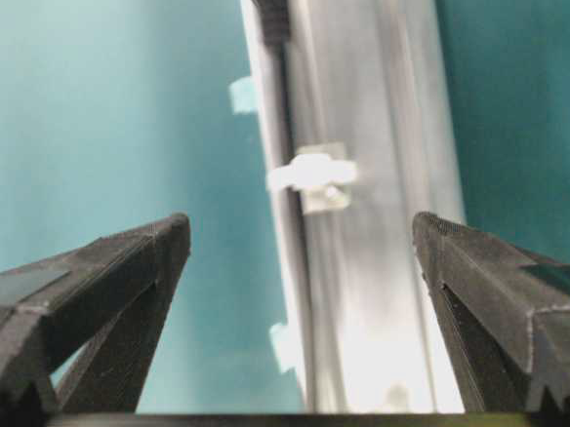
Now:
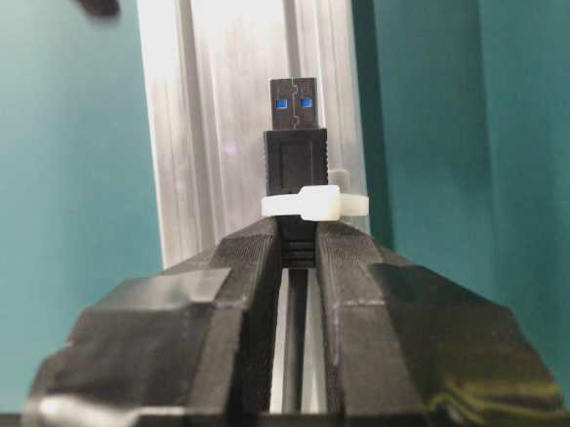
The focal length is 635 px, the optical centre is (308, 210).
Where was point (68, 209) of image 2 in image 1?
out of view
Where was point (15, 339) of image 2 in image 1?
out of view
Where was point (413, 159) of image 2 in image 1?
out of view
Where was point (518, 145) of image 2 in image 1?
out of view
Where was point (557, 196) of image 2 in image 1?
out of view
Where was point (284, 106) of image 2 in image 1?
out of view
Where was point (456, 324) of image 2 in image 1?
on the gripper
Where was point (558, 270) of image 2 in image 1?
out of view
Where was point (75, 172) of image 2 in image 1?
out of view
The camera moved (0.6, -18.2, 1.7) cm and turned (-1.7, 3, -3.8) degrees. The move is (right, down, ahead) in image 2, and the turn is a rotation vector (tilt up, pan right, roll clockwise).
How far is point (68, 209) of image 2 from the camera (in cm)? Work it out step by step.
Match in image 1: out of view, so can't triangulate
Estimated depth ≈ 20.4 cm
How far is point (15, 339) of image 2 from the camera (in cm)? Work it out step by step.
Match in image 1: out of view, so can't triangulate
Estimated depth ≈ 20.7 cm
